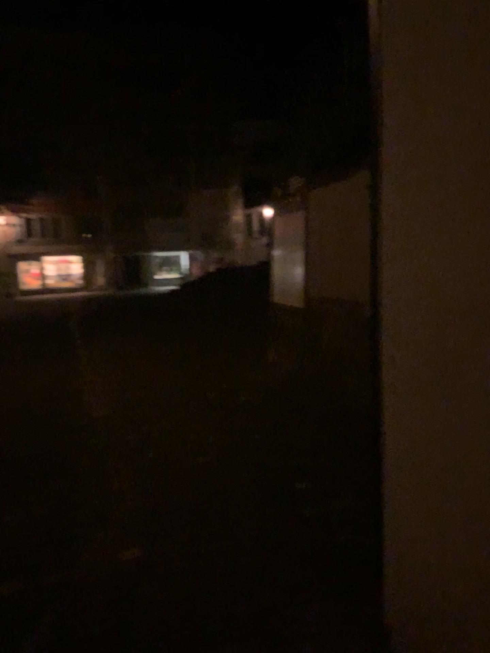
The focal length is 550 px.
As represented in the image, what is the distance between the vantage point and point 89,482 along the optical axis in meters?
3.60

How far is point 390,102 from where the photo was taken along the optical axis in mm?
1544

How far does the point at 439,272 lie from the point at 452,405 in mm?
333

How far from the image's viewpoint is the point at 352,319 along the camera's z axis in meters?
4.60

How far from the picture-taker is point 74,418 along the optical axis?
4.93 m

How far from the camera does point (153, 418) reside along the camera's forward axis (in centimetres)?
489

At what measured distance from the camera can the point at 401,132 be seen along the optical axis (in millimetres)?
1502

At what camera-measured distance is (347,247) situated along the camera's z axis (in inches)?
187

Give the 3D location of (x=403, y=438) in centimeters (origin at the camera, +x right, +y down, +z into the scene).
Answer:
(47, 35, 161)

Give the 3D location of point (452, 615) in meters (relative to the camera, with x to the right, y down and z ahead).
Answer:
(0.54, 0.77, 1.44)

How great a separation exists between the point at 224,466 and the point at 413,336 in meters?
2.53

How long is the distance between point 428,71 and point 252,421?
147 inches

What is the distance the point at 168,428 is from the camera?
4609 mm

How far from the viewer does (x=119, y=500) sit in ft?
10.9

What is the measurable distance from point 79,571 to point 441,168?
7.78 ft

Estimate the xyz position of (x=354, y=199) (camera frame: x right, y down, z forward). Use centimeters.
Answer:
(90, -98, 449)
